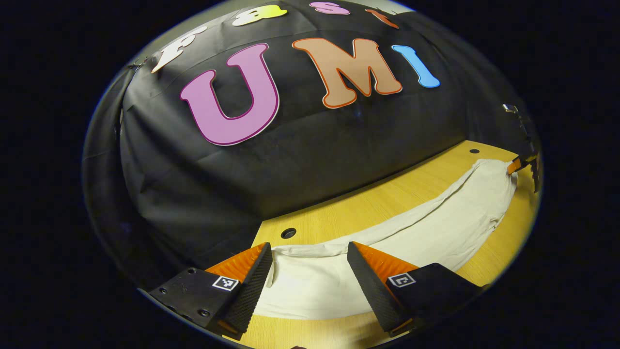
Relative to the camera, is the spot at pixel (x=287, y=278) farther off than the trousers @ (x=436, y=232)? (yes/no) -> Yes
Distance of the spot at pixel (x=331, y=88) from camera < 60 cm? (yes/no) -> Yes
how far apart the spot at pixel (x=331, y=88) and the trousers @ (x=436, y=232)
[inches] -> Roughly 19.0 in
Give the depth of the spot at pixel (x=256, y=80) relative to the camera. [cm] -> Roughly 32.7 cm
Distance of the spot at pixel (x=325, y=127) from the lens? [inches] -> Roughly 16.7 in
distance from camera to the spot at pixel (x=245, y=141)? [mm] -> Roughly 406 mm
